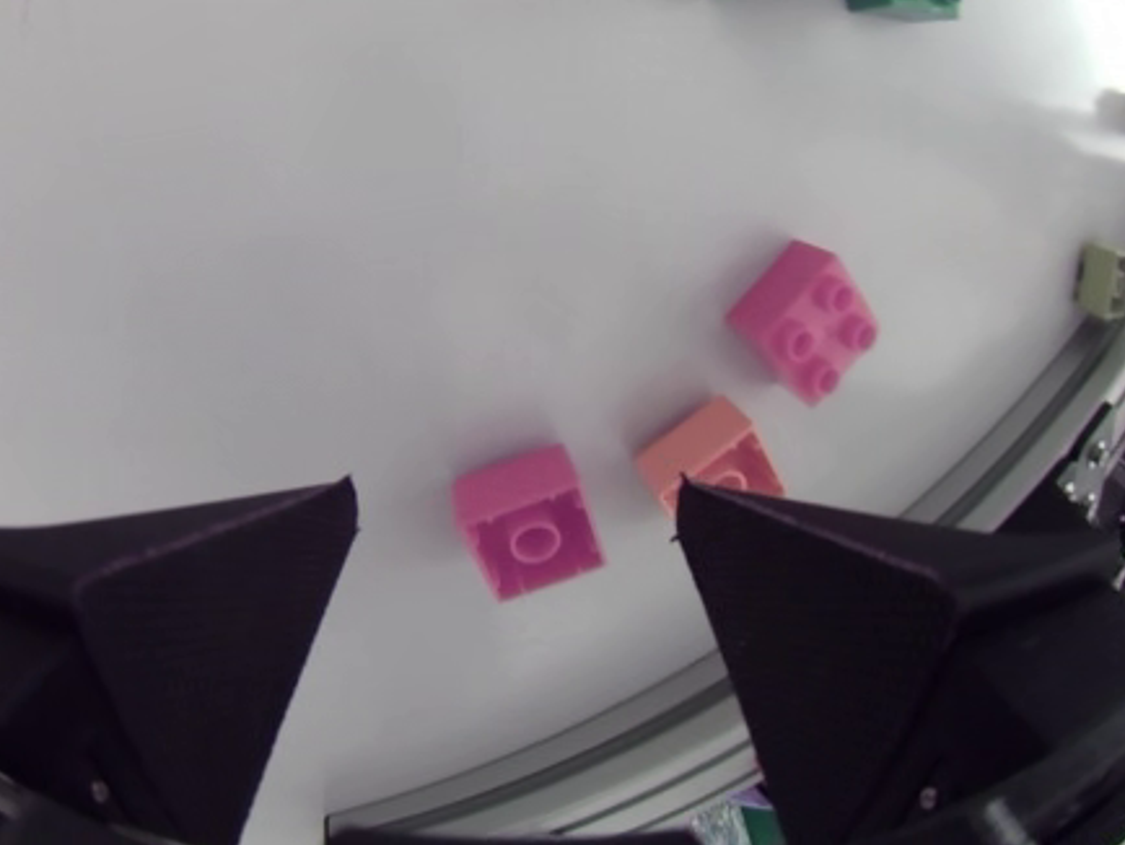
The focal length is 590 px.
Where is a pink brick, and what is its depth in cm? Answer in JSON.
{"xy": [519, 501], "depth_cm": 13.6}
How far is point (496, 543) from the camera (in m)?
0.147
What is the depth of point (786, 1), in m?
0.124
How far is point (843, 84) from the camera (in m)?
0.134
